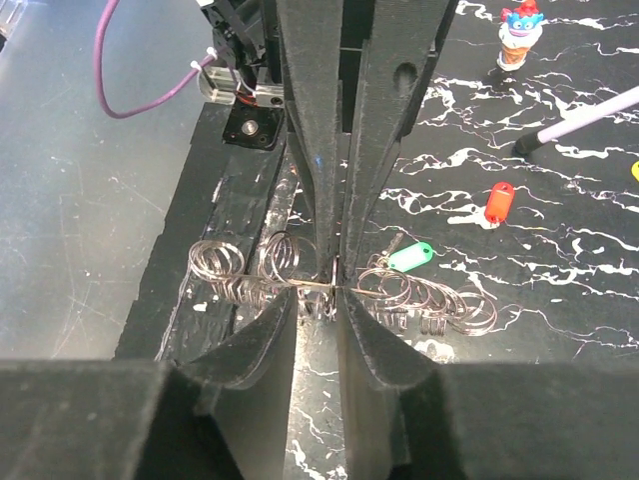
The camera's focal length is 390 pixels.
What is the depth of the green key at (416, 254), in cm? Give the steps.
Actual size ~ 4.9 cm
Edges: (389, 266), (432, 248)
Size in pixels = sqrt((432 - 389)**2 + (266 - 248)**2) = 47 px
Distance = focal length * actual size / size in pixels = 390 * 4.9 / 47 = 40.7 cm
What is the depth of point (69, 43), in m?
0.594
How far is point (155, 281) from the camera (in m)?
0.454
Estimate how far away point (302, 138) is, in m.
0.141
